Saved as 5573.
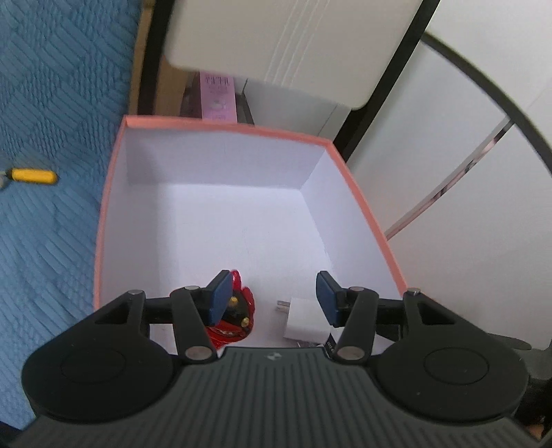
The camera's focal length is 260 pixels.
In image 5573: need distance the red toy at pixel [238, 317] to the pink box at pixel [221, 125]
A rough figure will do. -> Around 23 centimetres.
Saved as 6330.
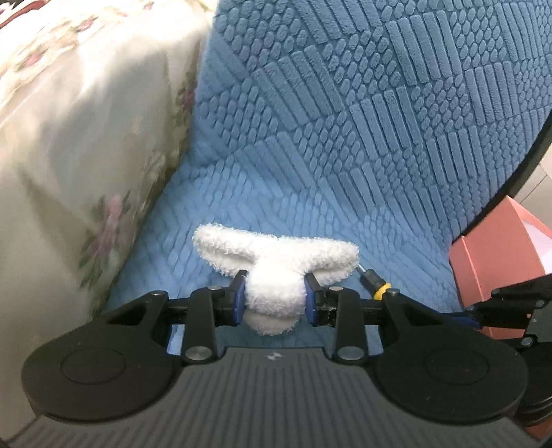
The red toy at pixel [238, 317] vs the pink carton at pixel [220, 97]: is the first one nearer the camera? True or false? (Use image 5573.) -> True
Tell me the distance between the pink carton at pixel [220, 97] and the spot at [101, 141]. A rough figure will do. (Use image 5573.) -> Close to 79 centimetres.
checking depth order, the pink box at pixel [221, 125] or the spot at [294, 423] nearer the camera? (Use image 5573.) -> That's the spot at [294, 423].
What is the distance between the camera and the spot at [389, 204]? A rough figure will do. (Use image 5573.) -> Approximately 42 centimetres.
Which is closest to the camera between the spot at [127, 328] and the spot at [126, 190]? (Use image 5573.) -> Going with the spot at [127, 328].
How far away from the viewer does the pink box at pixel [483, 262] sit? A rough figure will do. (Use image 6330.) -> I'd estimate 23 centimetres.
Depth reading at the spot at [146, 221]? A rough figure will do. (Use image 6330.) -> The depth is 20 centimetres.
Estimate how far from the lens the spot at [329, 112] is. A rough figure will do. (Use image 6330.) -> Maybe 21 centimetres.
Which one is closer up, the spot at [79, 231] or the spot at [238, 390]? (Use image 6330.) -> Going with the spot at [238, 390].
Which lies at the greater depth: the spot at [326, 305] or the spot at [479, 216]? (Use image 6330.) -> I think the spot at [479, 216].
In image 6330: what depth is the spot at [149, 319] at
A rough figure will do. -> Depth: 7 centimetres.
